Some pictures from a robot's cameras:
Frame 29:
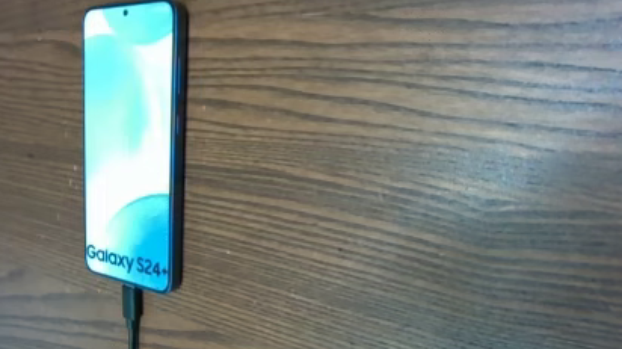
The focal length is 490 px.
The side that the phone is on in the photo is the left.
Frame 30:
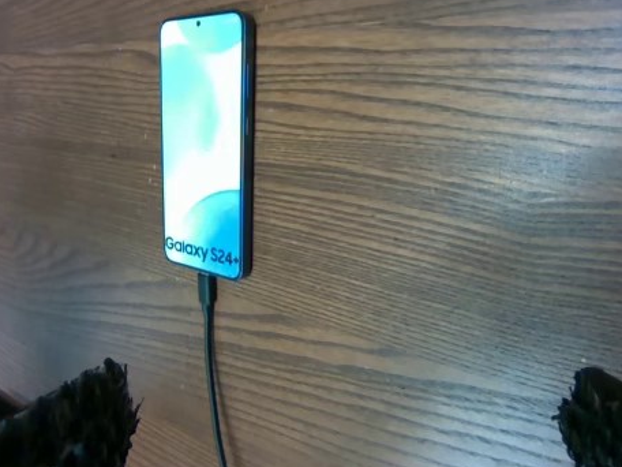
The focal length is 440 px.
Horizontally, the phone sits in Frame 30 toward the left.
